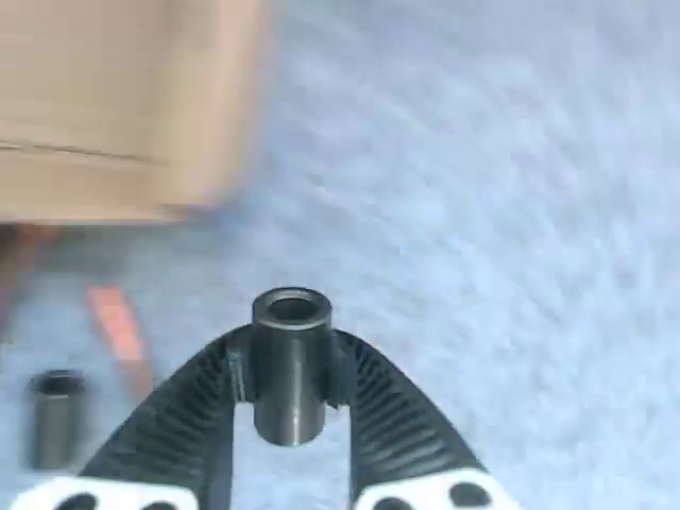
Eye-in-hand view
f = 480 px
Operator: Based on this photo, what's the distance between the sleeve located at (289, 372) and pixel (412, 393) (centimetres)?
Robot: 2.7 cm
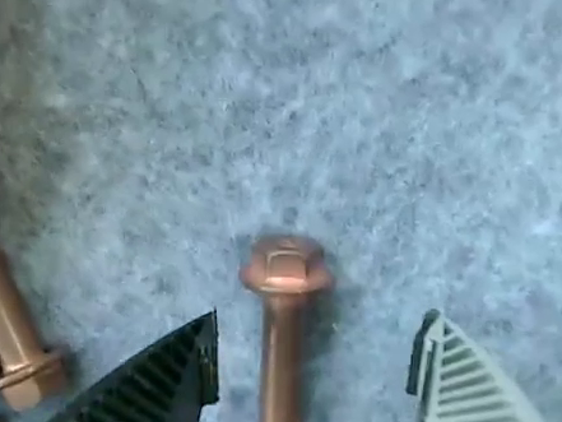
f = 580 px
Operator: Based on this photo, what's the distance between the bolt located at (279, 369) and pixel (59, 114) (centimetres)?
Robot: 7.4 cm
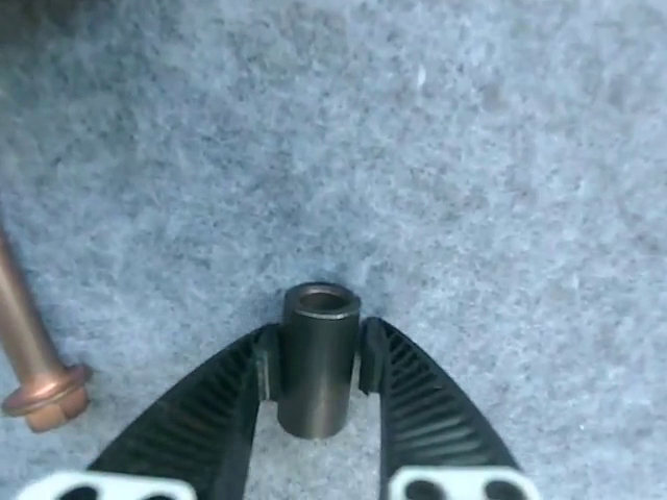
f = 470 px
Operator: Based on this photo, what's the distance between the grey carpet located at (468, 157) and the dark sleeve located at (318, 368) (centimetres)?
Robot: 5.7 cm
